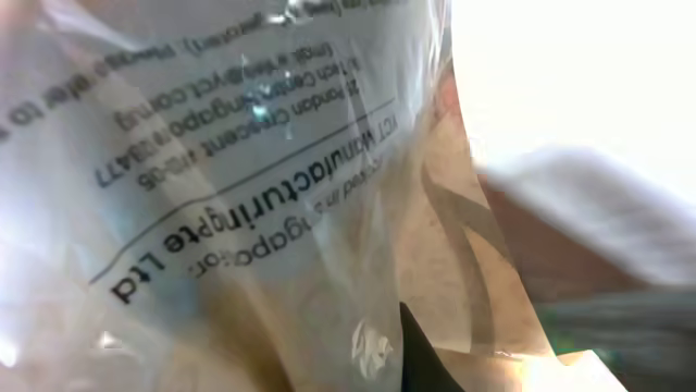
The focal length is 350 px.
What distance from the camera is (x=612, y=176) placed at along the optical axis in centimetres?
38.5

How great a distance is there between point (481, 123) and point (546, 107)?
72 millimetres

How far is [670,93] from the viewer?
286 millimetres

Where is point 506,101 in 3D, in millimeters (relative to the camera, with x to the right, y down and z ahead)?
(161, -98, 365)

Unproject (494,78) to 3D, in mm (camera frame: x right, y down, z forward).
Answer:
(143, -117, 348)

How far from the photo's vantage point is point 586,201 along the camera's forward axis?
432mm

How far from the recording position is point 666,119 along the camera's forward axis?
1.003 ft

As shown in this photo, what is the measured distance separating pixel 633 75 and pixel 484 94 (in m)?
0.123

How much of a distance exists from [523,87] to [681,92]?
0.383 ft

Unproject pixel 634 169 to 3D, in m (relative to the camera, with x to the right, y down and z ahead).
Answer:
(0.296, -0.029, 0.364)

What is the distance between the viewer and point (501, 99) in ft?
1.198

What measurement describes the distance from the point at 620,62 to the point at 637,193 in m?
0.179

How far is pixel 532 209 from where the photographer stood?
488 millimetres

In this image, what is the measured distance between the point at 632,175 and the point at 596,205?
0.065 meters

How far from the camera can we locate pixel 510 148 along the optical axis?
16.40 inches

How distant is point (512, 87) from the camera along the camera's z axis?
1.139ft

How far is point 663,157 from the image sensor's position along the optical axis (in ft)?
1.111
